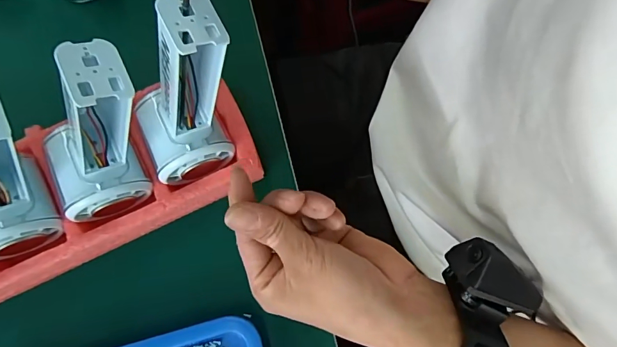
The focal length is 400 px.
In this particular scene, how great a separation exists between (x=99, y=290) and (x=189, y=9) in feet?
0.81

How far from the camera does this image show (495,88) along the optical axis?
0.25 meters

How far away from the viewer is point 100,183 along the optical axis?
0.25 meters

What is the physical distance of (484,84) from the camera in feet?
0.87

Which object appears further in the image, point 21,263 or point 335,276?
point 21,263

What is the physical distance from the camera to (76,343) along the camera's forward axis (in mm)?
305

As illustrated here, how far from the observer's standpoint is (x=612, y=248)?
0.587 ft

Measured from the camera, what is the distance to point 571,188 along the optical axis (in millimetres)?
195

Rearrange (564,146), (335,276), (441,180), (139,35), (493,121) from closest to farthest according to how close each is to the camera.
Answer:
(564,146) → (335,276) → (493,121) → (441,180) → (139,35)

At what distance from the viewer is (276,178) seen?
32.7cm

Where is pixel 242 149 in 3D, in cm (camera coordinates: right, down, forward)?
(-4.9, -1.8, 29.0)

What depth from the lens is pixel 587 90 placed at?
178mm

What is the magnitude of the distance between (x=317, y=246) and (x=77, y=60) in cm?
15.6

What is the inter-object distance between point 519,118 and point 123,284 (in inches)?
12.45

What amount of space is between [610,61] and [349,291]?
0.17 m

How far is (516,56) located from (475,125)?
0.228 ft

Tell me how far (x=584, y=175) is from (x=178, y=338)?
0.27 metres

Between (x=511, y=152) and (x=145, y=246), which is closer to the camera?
(x=511, y=152)

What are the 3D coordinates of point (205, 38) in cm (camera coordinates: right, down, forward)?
(-4.9, -6.3, 18.6)

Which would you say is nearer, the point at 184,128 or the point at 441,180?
the point at 184,128

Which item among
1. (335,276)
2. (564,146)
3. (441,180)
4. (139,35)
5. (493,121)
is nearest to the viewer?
(564,146)

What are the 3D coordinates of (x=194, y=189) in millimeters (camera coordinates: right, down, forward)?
(-81, 12, 282)

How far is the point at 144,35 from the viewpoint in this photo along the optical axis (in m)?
0.42
